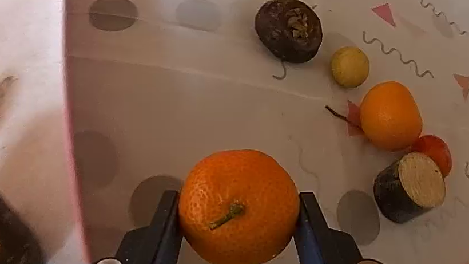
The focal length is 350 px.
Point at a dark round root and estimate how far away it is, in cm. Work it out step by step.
Location: (289, 29)
Endpoints: (264, 3), (315, 55)
Apparent span = sqrt((315 - 264)^2 + (55 - 3)^2) = 73 px
Physical span: about 4.5 cm
Depth = focal length * physical span / apparent span = 350 * 4.5 / 73 = 21.6 cm
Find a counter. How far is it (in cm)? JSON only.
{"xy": [440, 6], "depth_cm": 31.6}
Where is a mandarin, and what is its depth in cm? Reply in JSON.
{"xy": [238, 207], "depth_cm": 9.2}
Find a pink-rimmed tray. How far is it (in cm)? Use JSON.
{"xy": [20, 29], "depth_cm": 17.5}
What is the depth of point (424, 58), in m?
0.265
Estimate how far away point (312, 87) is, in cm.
21.2
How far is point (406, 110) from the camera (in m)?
0.184
